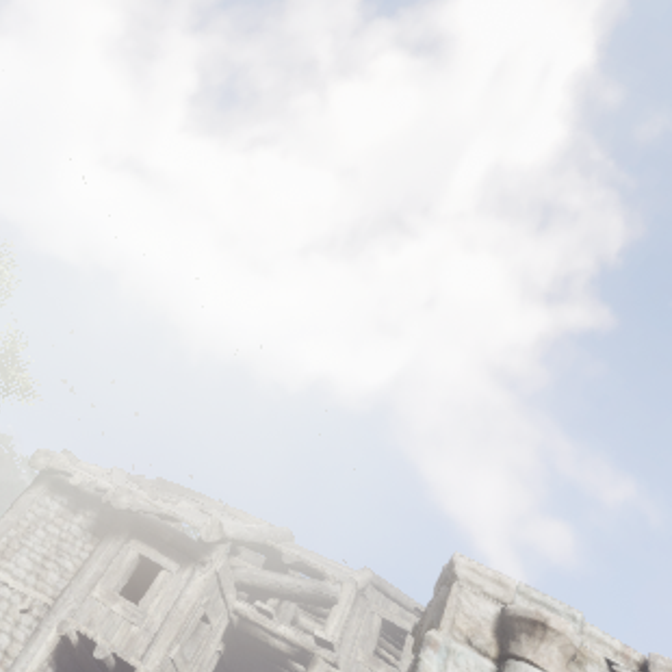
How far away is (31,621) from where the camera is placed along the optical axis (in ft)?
47.4

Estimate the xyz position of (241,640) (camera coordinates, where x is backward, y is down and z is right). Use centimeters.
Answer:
(-1881, 778, -271)

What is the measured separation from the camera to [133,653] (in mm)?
14337

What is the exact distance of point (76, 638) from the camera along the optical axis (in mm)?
14708

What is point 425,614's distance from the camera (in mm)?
9971

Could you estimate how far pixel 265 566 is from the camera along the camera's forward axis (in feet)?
67.2

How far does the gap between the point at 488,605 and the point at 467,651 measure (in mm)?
589

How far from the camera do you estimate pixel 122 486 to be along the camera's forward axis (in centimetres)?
1585

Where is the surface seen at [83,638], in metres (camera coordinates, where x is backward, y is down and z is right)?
(-14.61, 6.33, -5.46)

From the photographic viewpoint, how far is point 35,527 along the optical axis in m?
16.0

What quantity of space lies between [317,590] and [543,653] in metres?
10.6

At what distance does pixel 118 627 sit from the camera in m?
14.7

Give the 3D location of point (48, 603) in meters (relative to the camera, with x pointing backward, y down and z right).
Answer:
(-14.64, 5.72, -6.28)

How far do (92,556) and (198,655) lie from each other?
3.34 m

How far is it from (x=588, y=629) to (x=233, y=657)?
12.6 m

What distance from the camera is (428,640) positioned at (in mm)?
8152

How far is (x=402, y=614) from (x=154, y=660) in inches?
309
